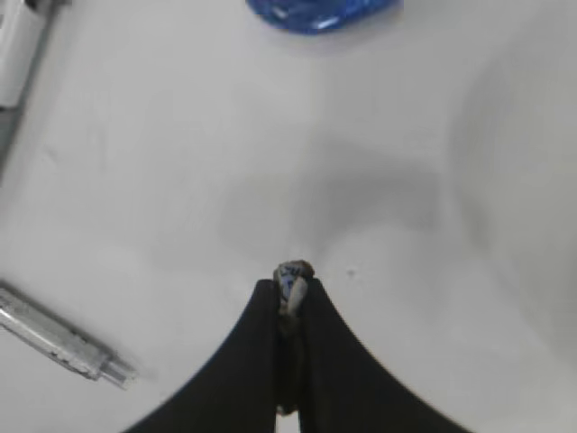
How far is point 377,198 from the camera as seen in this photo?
14.4 cm

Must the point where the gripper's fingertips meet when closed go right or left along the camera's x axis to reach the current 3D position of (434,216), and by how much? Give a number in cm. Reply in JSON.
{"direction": "right", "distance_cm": 4.8}

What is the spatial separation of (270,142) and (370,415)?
9.4 centimetres

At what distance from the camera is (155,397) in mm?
180

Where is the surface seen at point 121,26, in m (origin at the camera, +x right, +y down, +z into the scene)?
(-0.050, -0.052, 0.133)

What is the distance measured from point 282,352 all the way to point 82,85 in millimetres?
103

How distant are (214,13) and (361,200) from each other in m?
0.072

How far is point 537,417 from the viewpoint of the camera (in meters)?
0.166

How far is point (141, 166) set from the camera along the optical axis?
147 mm

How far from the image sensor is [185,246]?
0.156 meters

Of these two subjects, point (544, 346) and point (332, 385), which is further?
point (544, 346)

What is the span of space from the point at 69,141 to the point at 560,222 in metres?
0.160

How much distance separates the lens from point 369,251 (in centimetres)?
15.0

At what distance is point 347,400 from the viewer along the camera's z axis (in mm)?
67

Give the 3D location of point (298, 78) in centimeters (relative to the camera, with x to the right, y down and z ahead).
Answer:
(0.3, -3.6, 13.3)

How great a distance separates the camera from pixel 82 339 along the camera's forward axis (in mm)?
169

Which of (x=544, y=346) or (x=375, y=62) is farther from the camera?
(x=544, y=346)

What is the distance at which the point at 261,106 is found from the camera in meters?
0.137

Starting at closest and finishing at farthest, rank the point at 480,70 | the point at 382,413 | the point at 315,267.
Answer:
1. the point at 382,413
2. the point at 480,70
3. the point at 315,267

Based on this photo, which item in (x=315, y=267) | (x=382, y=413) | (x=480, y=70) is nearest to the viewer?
(x=382, y=413)

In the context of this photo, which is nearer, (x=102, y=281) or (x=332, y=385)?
(x=332, y=385)

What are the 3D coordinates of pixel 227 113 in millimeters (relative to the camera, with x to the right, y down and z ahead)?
(-20, -27, 139)

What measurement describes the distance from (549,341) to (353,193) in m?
0.087

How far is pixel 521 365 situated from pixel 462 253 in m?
0.050

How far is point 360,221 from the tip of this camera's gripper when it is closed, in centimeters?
4.0

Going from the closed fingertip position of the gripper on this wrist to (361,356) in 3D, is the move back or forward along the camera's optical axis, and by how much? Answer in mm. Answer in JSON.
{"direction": "back", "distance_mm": 40}

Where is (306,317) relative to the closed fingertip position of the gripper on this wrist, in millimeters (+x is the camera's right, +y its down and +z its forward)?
(5, 0, -26)
